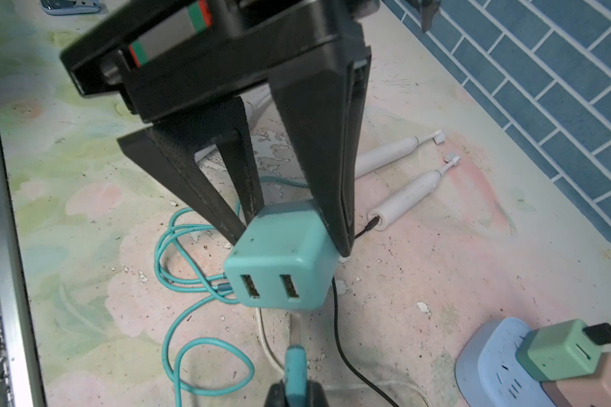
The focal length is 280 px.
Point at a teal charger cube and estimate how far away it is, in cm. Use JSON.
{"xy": [281, 263], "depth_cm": 10.6}
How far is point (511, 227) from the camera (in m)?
0.40
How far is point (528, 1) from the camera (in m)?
0.47
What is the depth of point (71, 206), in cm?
23.8
